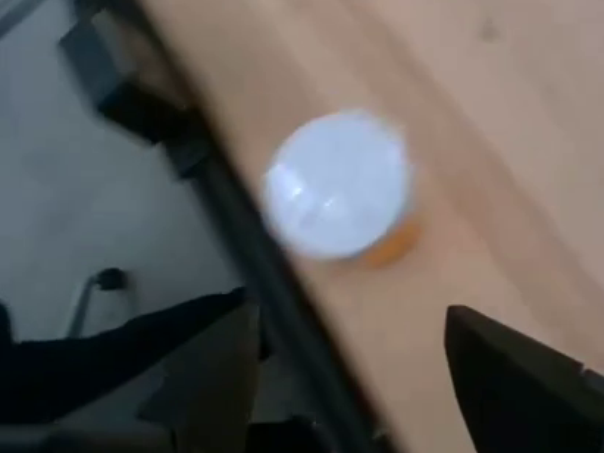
Question: How far is the white cap in front of your fingers, counting only the direction they point? Round it. Answer in a sentence.
Answer: Along the tool axis, the white cap sits beyond the tool tip by 4 centimeters.

Question: Gripper aimed at the white cap, within 4 centimeters?
Answer: yes

